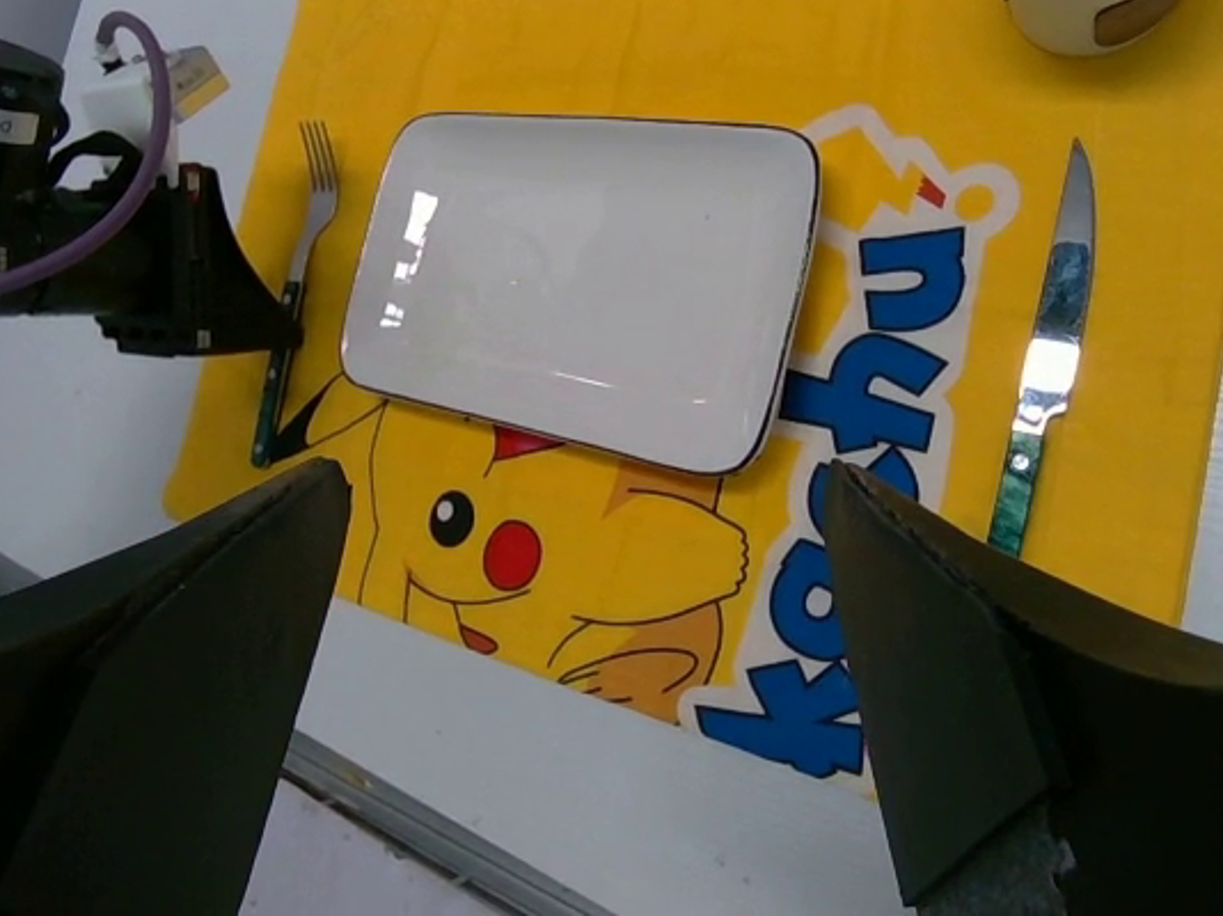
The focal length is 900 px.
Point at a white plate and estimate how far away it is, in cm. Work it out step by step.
Position in the image: (582, 280)
Endpoints: (542, 434), (620, 119)
Size in the image = sqrt((620 - 542)^2 + (434 - 119)^2) = 325 px
Actual size: about 15.6 cm
Depth = focal length * actual size / size in the image = 900 * 15.6 / 325 = 43.2 cm
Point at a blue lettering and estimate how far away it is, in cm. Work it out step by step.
Position in the image: (924, 253)
Endpoints: (910, 236), (922, 329)
Size in the image = sqrt((922 - 910)^2 + (329 - 236)^2) = 94 px
Actual size: about 4.1 cm
Depth = focal length * actual size / size in the image = 900 * 4.1 / 94 = 39.3 cm
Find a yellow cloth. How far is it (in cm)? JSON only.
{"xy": [846, 17], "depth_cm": 41.2}
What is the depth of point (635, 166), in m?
0.427
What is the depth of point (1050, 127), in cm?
36.2
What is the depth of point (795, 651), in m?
0.375
